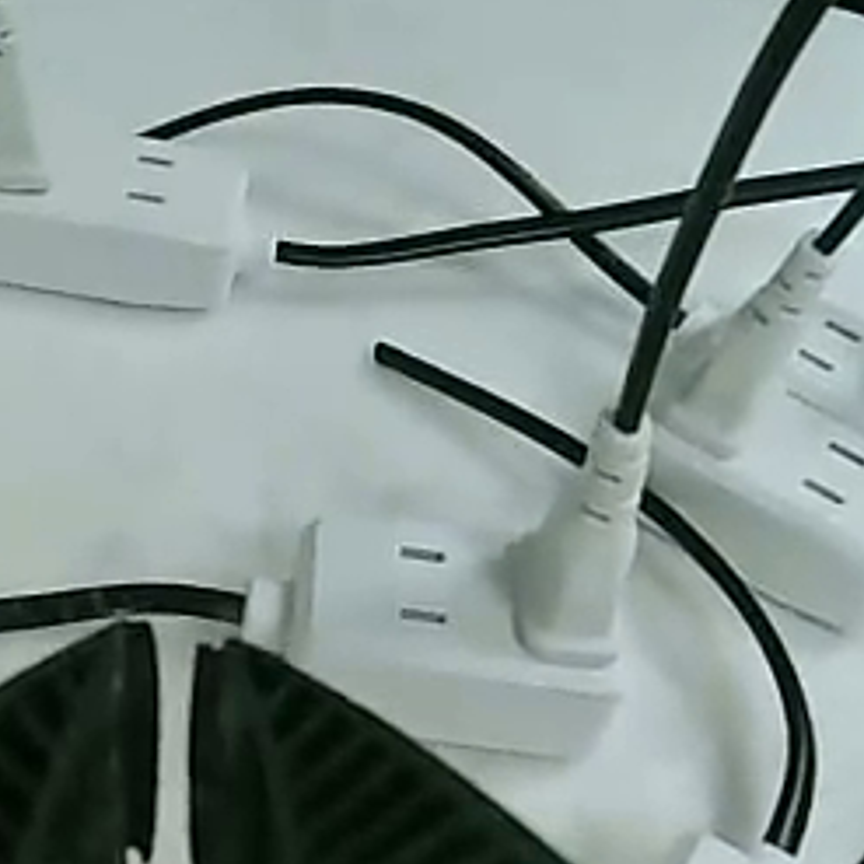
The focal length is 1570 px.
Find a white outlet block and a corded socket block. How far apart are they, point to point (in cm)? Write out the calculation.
White outlet block: at (830, 508), depth ~ 25.9 cm
Corded socket block: at (393, 613), depth ~ 22.8 cm
Offset across the image ~ 7.6 cm
Depth offset = 25.9 - 22.8 = 3.1 cm
Straight-line distance = sqrt(offset across the image**2 + depth offset**2) = sqrt(7.6**2 + 3.1**2) = 8.2 cm
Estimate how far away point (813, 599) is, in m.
0.264
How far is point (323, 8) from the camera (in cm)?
37.5
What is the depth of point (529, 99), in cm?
36.1
